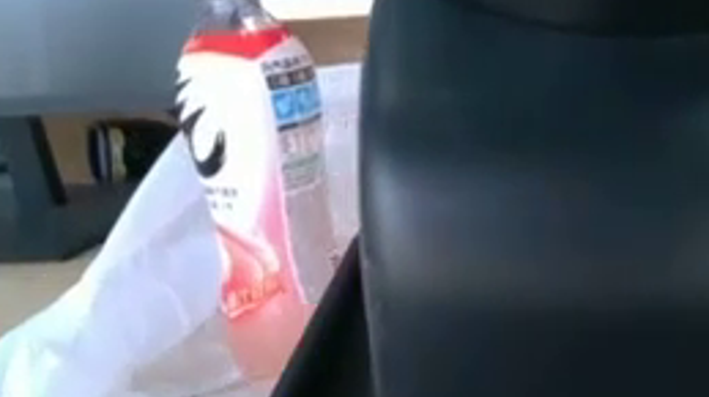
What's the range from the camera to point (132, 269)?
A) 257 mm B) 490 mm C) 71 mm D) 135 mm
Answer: B) 490 mm
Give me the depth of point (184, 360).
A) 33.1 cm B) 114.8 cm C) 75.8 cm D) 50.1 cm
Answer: D) 50.1 cm
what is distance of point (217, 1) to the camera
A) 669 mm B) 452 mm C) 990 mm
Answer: B) 452 mm
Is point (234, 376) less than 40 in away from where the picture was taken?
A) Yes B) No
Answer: A) Yes
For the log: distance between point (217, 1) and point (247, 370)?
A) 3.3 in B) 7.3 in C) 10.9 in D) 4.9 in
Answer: B) 7.3 in
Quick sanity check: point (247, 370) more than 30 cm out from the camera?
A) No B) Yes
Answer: B) Yes
